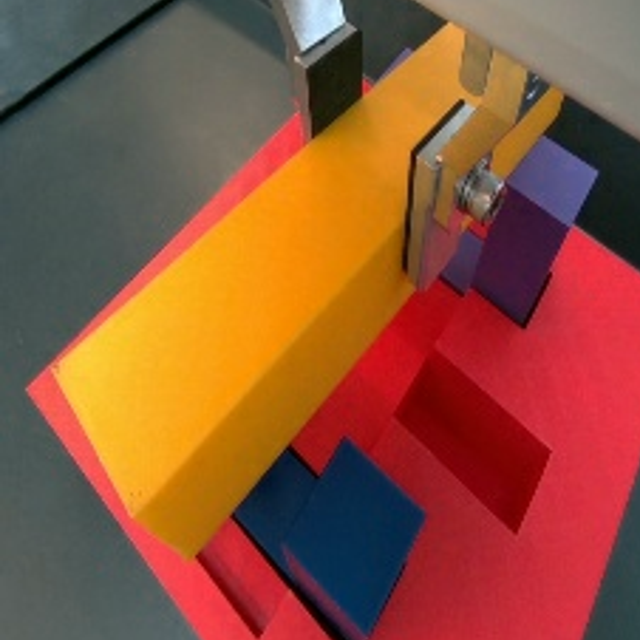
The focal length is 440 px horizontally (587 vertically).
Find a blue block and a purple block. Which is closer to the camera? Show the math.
Blue block: pixel (355, 533), depth ≈ 12.5 cm
Purple block: pixel (545, 196), depth ≈ 18.0 cm
Compare the depths: 12.5 < 18.0
Closer to the camera: blue block
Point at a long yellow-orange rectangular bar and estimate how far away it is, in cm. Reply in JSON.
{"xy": [196, 386], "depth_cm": 9.7}
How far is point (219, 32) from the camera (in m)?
0.40
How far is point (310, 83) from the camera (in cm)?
12.6
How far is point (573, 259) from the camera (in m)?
0.24
